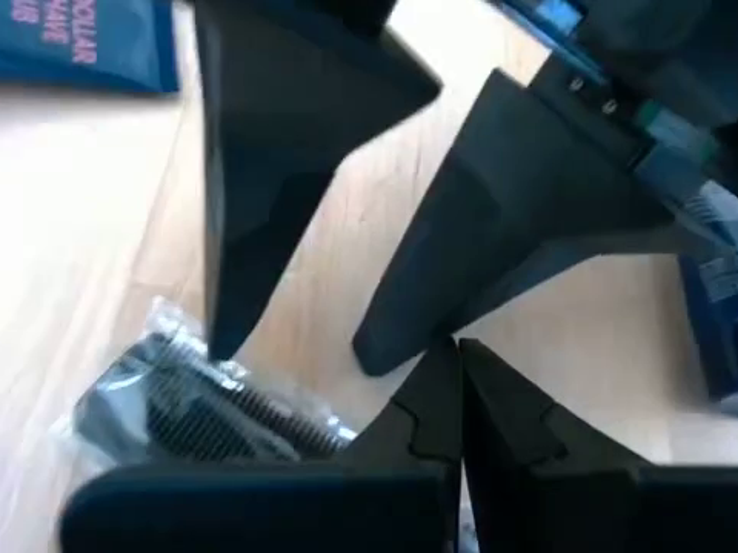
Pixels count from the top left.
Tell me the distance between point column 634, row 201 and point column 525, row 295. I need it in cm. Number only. 5.3
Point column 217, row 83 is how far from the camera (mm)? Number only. 67
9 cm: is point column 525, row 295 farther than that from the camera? Yes
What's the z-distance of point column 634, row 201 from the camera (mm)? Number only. 88
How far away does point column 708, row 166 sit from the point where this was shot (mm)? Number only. 96
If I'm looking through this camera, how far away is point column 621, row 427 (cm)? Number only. 12.7
